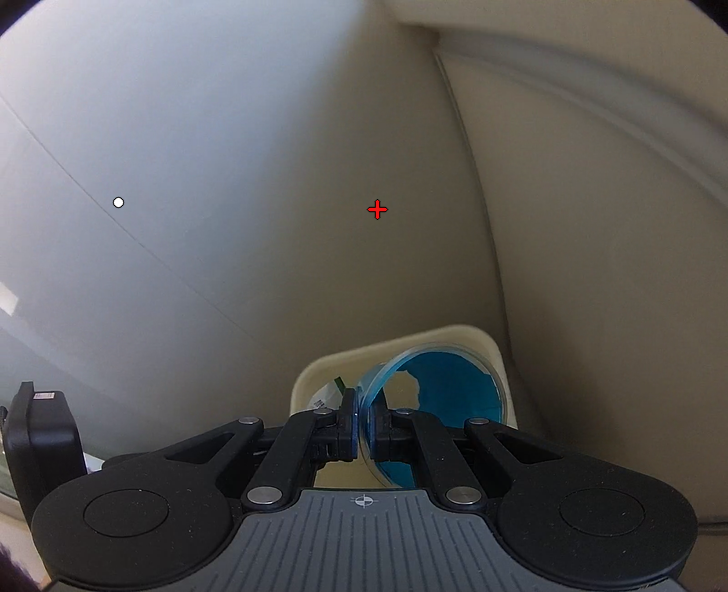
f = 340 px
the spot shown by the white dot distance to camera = 0.247 m.
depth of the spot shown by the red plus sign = 0.333 m.
